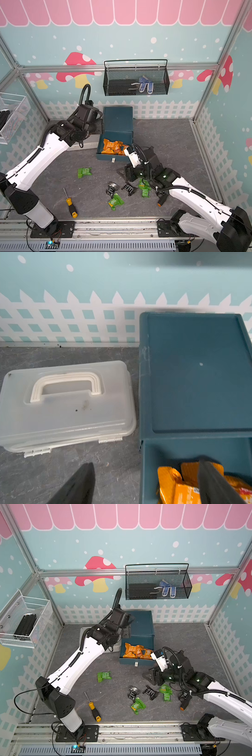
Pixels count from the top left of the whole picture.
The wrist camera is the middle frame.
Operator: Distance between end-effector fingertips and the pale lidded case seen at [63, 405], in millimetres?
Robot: 253
